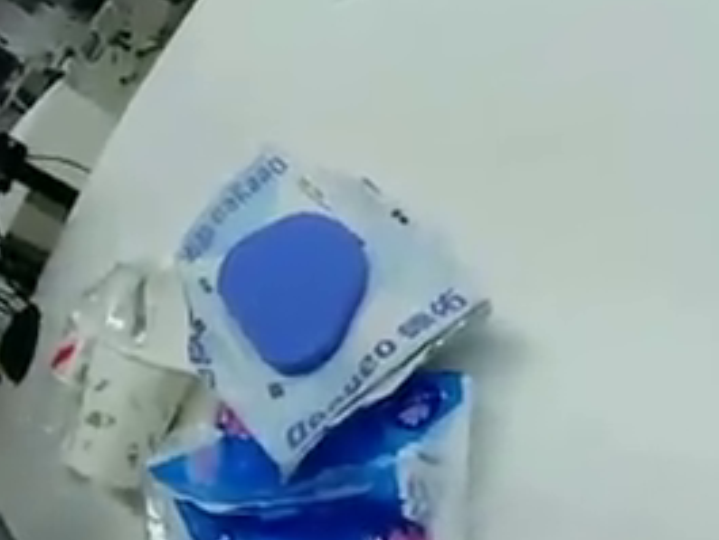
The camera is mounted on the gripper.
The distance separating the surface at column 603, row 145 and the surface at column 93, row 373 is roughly 297 mm.
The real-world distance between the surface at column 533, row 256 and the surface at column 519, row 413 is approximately 68 mm.
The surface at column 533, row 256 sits 234 mm from the camera.
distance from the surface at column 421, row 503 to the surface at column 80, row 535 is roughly 317 mm
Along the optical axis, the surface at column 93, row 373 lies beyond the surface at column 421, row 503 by 141 mm.
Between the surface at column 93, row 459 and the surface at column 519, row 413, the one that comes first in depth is the surface at column 519, row 413.
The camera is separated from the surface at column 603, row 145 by 237 mm.
